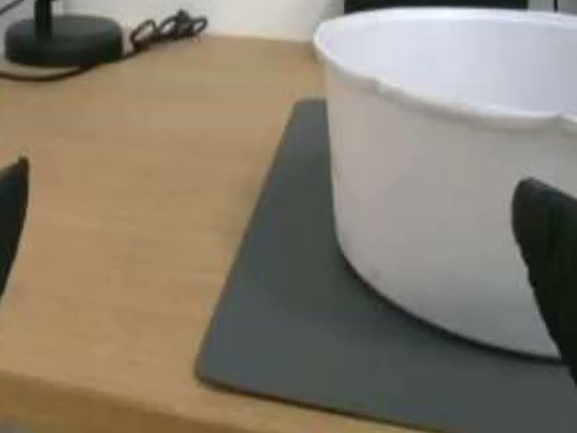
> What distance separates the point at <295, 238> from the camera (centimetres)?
Roughly 39.0cm
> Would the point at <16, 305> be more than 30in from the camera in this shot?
No
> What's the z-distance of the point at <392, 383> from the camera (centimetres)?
Roughly 29.3cm
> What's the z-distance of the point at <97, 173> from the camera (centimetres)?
Roughly 46.9cm
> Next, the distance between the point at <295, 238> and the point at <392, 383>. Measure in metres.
Roughly 0.116m
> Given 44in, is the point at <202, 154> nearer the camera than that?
Yes
